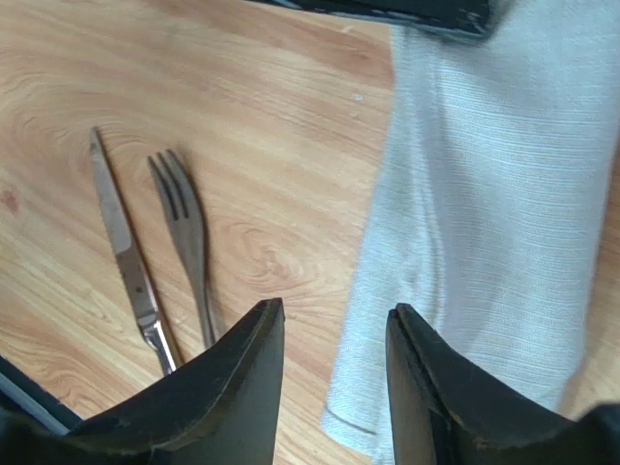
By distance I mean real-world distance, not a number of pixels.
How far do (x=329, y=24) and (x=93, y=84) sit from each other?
0.15 metres

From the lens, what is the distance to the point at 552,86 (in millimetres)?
193

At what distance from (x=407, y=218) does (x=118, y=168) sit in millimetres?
171

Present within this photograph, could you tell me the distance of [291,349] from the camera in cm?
28.2

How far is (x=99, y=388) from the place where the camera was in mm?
365

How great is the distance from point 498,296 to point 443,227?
0.109 feet

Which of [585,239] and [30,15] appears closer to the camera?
[585,239]

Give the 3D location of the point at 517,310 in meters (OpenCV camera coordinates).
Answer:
(0.077, 0.029, 0.214)

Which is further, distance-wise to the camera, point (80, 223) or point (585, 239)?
point (80, 223)

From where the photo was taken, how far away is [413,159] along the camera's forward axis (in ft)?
0.74

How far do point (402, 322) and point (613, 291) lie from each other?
118 mm

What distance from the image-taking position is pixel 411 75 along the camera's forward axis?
8.58 inches

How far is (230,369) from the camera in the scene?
0.10 m

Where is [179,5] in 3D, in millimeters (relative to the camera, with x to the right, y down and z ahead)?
(-61, -107, 280)

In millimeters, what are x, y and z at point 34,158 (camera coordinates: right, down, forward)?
(-164, -44, 357)

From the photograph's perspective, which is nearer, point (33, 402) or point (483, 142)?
point (483, 142)

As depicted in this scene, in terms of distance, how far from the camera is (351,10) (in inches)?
6.84

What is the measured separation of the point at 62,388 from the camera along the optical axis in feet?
1.26

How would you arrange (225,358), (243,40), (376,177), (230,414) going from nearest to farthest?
(230,414)
(225,358)
(376,177)
(243,40)

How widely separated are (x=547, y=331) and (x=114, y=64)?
24.6 cm

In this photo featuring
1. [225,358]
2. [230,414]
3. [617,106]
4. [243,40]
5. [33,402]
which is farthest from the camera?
[33,402]

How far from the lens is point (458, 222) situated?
0.22 m

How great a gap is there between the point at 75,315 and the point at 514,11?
29.9 cm
